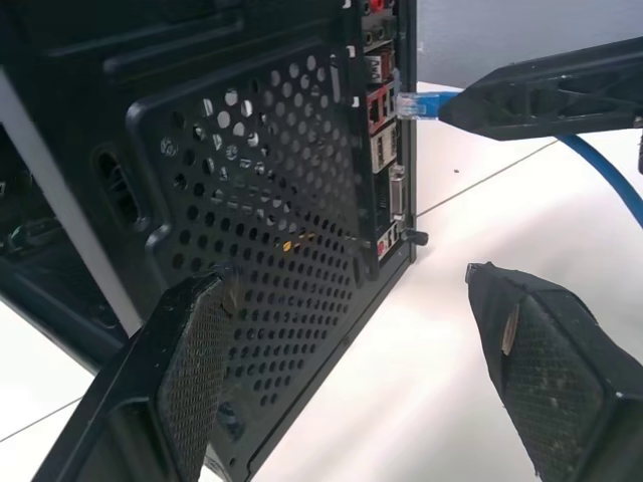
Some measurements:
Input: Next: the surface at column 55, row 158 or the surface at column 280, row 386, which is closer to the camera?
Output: the surface at column 55, row 158
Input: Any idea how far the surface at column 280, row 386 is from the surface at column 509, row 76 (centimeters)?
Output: 15.8 cm
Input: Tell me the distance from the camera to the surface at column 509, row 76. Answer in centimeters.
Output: 14.4 cm
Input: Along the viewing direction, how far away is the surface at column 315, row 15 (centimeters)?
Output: 14.9 cm
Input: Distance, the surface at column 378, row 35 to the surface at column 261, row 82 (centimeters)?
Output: 7.8 cm
